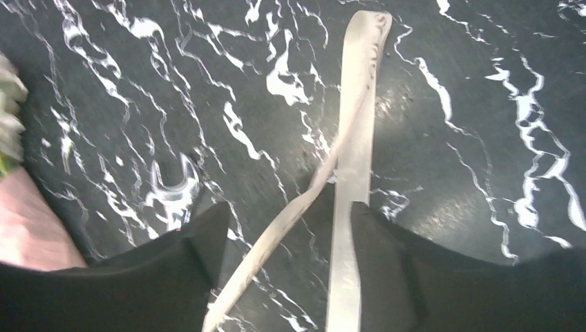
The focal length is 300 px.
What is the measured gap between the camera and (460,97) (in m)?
0.206

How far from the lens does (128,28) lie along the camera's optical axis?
265 millimetres

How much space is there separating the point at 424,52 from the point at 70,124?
0.323 metres

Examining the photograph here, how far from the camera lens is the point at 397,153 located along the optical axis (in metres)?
0.220

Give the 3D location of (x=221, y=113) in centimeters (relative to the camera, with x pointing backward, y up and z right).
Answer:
(-25.1, 4.6, -6.0)

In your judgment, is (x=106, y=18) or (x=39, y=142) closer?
(x=106, y=18)

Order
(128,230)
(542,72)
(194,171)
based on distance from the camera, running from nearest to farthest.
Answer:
(542,72)
(194,171)
(128,230)

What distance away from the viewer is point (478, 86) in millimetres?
203

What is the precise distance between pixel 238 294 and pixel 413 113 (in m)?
0.207

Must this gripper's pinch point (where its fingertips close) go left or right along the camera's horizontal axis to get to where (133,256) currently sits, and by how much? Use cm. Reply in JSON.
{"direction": "left", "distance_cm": 4.2}

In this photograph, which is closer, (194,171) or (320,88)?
(320,88)

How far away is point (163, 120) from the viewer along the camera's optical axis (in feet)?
0.870

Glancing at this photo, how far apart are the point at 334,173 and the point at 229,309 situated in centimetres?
15.6

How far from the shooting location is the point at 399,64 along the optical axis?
21.4 centimetres

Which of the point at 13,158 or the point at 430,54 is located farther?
the point at 13,158

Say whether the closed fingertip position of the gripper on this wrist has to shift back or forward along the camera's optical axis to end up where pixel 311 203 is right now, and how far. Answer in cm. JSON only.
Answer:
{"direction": "forward", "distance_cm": 9.0}

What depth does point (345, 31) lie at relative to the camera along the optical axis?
22.1 centimetres

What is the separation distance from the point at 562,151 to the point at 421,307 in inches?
7.83

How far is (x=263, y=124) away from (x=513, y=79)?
0.585ft

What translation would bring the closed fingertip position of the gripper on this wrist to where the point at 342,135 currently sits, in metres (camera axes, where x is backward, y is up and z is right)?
(-0.079, 0.045, 0.039)

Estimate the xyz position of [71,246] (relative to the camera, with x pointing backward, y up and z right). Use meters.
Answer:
(-0.296, -0.077, -0.222)

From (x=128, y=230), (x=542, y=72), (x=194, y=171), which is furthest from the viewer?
(x=128, y=230)

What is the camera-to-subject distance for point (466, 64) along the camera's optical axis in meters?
0.203

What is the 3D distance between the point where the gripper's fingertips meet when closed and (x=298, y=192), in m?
0.092

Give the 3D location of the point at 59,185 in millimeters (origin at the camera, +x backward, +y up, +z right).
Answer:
(-302, -16, -239)

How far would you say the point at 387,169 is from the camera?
0.730 ft

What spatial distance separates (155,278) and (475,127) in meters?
0.215
